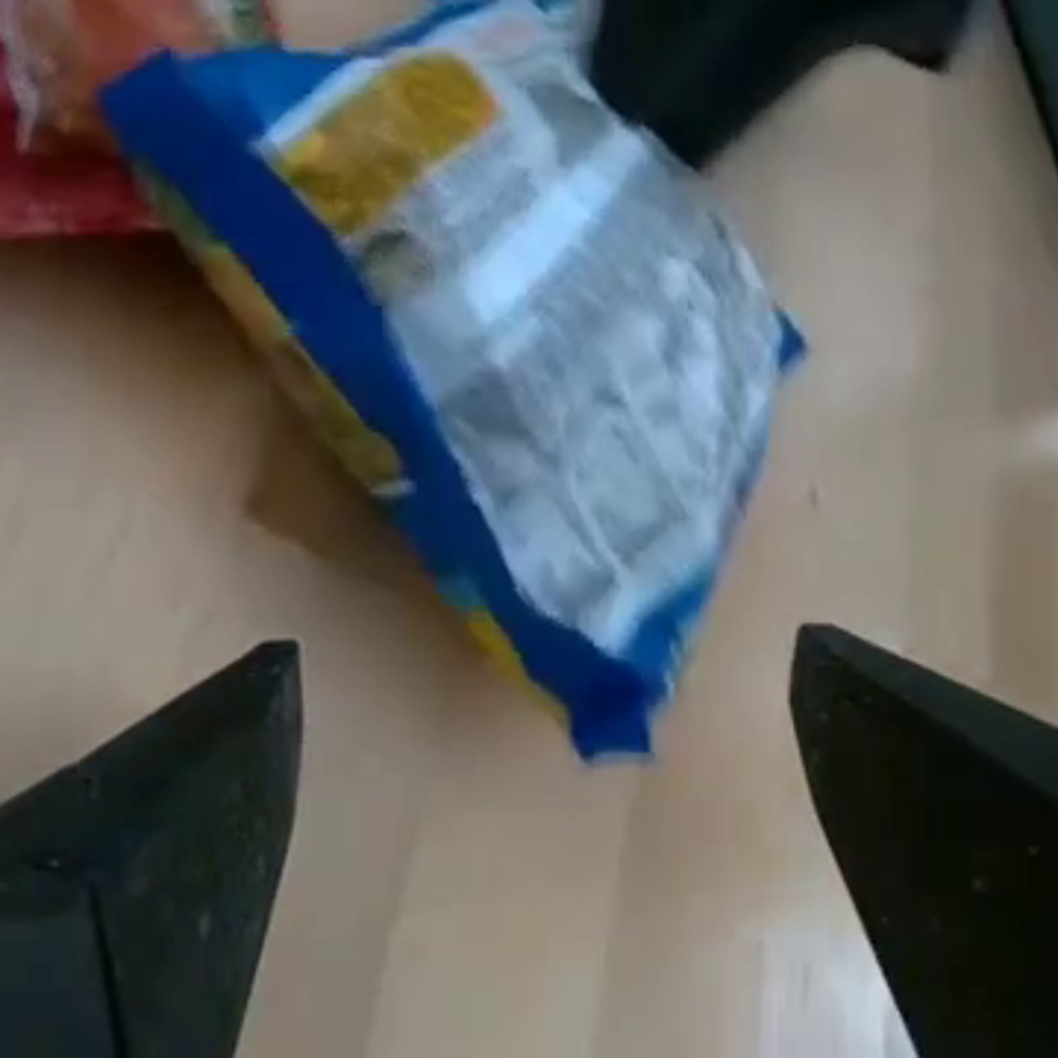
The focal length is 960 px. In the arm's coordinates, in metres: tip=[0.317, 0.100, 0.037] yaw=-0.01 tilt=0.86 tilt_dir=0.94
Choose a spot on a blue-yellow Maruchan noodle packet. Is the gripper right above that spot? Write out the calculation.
Blue-yellow Maruchan noodle packet: pixel (483, 268)
Spot straight below the gripper: (332, 733)
Gap right in the picture ≈ 0.002 m
Gap up in the picture ≈ 0.064 m
Picture right, in the arm's axes = (cos(yaw), sin(yaw)) = (cos(-0.01), sin(-0.01)) = (1.000, -0.010)
Picture up, in the arm's axes = (-sin(yaw), cos(yaw)) = (0.010, 1.000)
Move = gap right × picture right + gap up × picture up = 0.002 × (1.000, -0.010) + 0.064 × (0.010, 1.000) = (0.003, 0.064) m
Target = tip + move = (0.317, 0.100) + (0.003, 0.064) = (0.320, 0.164) m
Distance to move = √(0.003² + 0.064²) = 0.064 m
Lined up (within 0.02 m)? 0.064 ≥ 0.02, so no
